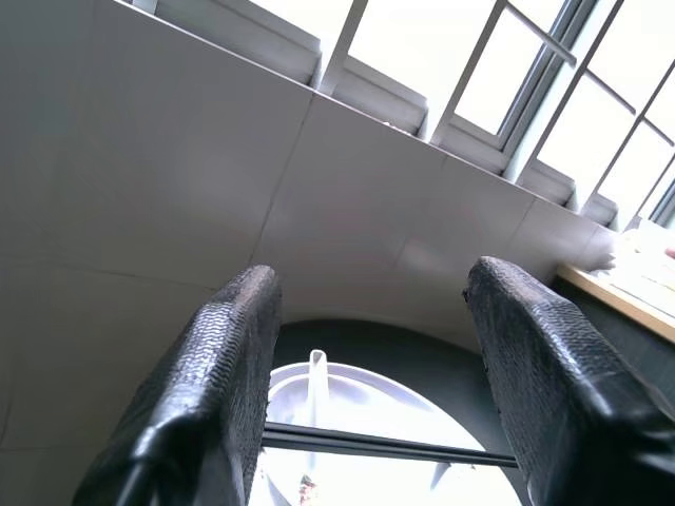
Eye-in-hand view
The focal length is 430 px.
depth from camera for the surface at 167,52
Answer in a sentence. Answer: The range from the camera to the surface at 167,52 is 35.3 centimetres.
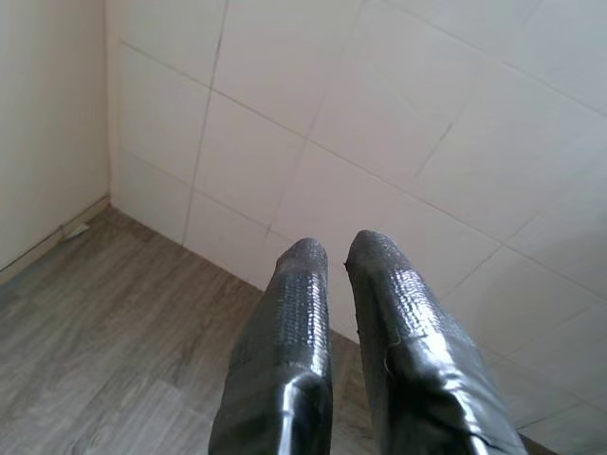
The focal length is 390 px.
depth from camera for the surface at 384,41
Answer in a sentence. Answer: The range from the camera to the surface at 384,41 is 52.8 centimetres.
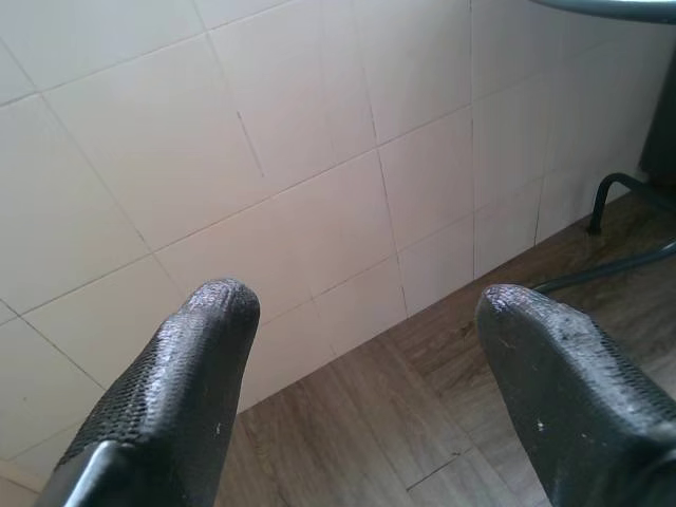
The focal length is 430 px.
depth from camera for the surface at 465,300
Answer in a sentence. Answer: The range from the camera to the surface at 465,300 is 105.5 centimetres.
